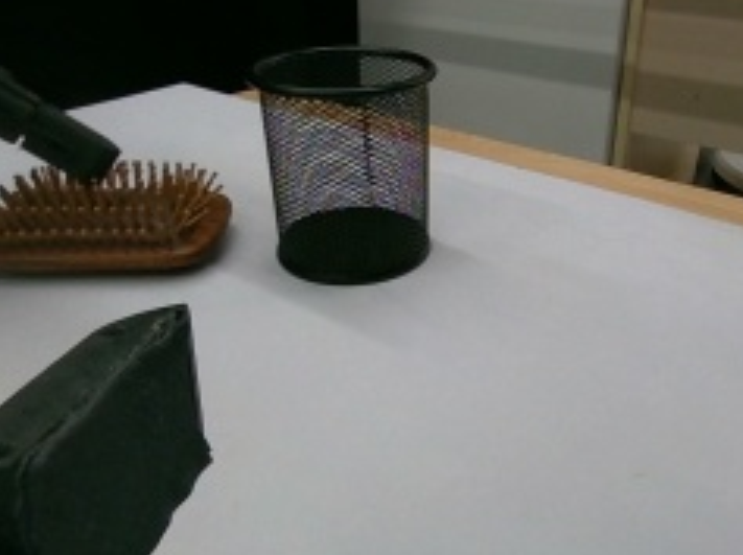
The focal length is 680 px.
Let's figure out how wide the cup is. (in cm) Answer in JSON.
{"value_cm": 7.5}
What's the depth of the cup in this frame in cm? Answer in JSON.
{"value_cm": 28.9}
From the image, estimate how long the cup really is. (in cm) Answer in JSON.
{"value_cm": 12.5}
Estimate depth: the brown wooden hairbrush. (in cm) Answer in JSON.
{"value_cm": 35.2}
